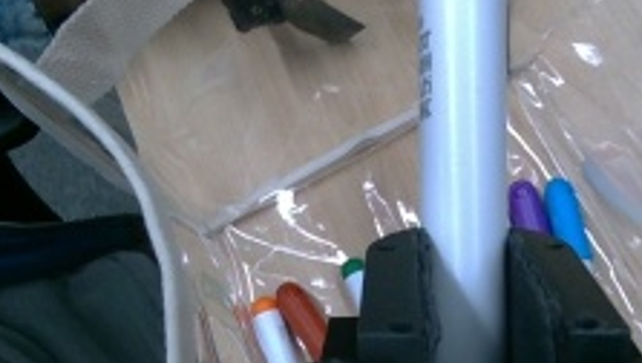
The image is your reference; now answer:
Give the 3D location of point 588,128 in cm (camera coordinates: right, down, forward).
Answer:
(14.9, -3.0, 33.6)

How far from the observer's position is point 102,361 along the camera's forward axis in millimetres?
388

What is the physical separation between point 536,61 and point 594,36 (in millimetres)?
37

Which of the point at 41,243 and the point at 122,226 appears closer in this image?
the point at 41,243

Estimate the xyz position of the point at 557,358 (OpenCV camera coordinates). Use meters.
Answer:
(0.029, 0.021, 0.072)

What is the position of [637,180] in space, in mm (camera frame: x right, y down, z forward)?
(170, -1, 318)

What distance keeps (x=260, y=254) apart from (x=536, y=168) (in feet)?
0.527

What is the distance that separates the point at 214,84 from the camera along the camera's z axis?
1.325 ft

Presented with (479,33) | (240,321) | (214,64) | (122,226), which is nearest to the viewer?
(479,33)

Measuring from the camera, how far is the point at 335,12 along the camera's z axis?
0.370 m

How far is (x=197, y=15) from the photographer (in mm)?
426

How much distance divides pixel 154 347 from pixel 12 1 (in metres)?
0.220

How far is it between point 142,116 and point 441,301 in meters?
0.331

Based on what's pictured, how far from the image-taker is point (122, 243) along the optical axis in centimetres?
50.8

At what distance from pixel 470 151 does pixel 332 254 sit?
0.781 feet

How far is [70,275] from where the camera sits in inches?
18.62

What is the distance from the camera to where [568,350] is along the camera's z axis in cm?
7.0

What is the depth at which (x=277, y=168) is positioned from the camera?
1.222 feet

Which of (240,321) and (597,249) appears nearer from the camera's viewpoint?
(597,249)

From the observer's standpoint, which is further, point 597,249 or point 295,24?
point 295,24

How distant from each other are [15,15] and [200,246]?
17.3cm

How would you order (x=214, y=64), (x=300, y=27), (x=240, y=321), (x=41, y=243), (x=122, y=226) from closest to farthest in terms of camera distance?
1. (x=240, y=321)
2. (x=300, y=27)
3. (x=214, y=64)
4. (x=41, y=243)
5. (x=122, y=226)

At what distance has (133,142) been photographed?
1.330 ft
